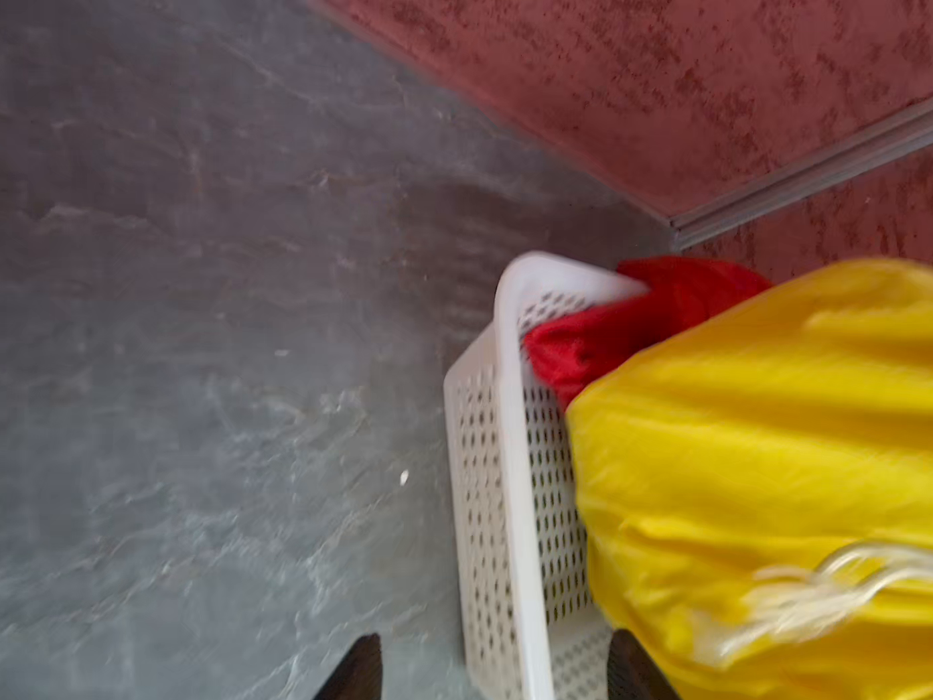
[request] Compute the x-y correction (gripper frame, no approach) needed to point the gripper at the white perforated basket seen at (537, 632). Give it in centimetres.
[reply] 2.1 to the right / 9.4 down
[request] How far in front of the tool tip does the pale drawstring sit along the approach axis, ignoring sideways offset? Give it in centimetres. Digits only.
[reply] 8.0
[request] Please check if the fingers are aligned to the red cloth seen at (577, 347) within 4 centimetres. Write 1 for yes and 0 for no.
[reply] 0
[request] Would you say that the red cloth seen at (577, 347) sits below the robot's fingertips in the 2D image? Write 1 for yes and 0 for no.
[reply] 0
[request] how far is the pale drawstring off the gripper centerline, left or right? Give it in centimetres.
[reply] 13.9 to the right
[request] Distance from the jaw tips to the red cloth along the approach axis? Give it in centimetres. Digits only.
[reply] 20.2
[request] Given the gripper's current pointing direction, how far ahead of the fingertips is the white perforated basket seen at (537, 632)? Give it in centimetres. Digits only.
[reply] 7.8
